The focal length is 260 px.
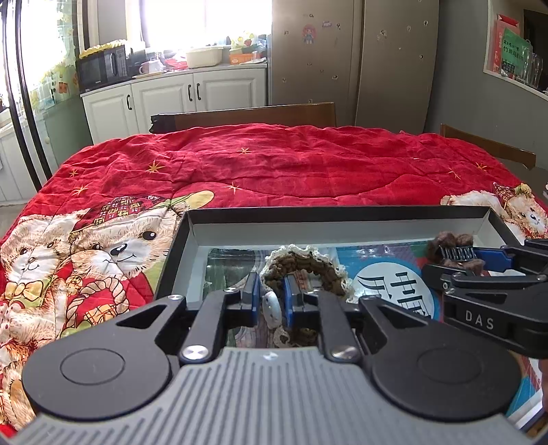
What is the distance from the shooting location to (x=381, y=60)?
1.03 m

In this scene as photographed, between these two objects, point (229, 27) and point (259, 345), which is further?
point (229, 27)

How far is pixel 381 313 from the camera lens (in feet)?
0.26

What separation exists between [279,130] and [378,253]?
28.1cm

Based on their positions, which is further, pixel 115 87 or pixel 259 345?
pixel 115 87

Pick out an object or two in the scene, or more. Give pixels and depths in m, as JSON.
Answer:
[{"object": "red teddy-bear quilt", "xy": [274, 164], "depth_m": 0.335}, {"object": "shallow black box", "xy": [342, 213], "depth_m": 0.208}]

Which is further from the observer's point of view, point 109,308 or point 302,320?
point 109,308

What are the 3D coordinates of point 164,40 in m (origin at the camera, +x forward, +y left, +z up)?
(1.529, 0.850, 1.405)

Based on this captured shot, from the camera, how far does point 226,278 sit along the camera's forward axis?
186mm

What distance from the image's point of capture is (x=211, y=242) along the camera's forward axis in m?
0.21

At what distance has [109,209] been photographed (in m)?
0.27

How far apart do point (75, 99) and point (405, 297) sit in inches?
89.12

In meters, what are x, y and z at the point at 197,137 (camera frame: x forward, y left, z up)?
(0.412, 0.128, 0.139)

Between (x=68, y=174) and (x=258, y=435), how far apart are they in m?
0.47

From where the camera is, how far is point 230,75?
1.39m

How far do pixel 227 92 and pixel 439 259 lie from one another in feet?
5.14

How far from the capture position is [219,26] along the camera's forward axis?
1497mm

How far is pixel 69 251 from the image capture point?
0.21 m
